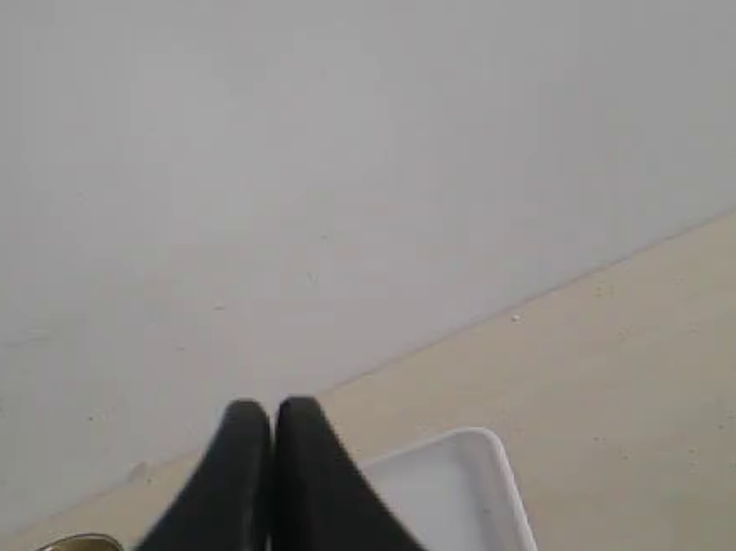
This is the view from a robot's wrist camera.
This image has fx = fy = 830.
Input: In the end effector frame, what up/down move lines me up with the tray located at <458, 517>?
(A) down by 10 in
(B) up by 10 in
Output: A
Input: Right or left: which way to slide the gripper toward the tray located at <458, 517>?
(A) left
(B) right
Output: B
Input: Along the line the hand is pointing, how far ahead of the fingertips does the tray located at <458, 517> lie?
(A) 12 in
(B) 8 in
Output: A
